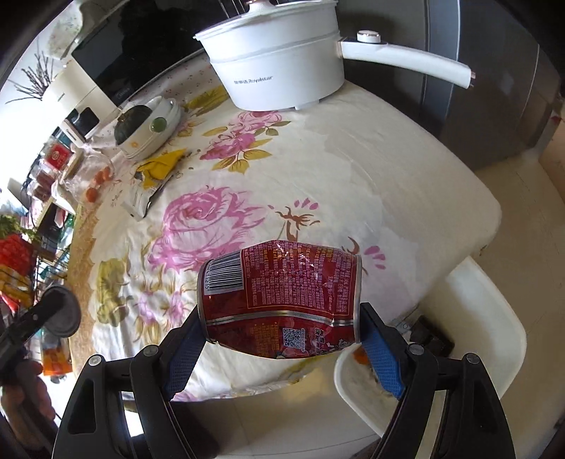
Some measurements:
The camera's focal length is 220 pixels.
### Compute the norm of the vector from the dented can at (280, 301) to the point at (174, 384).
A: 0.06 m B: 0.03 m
A

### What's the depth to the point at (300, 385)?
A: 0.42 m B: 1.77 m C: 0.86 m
A

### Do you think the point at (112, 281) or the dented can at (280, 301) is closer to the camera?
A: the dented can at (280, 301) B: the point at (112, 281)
A

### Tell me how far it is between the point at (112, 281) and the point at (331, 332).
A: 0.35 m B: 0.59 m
A

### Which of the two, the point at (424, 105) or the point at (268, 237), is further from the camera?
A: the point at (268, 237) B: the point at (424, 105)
B

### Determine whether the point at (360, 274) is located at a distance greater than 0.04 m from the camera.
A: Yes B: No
A

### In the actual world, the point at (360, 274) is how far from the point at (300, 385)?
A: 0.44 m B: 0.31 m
A

